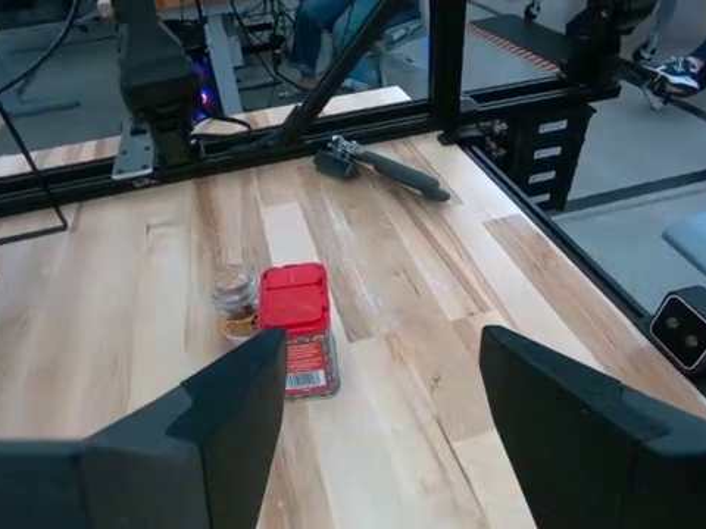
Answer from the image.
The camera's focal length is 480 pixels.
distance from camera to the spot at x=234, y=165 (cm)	62.8
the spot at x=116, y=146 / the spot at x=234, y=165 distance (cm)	22.5
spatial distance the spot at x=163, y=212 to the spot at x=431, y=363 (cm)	37.6
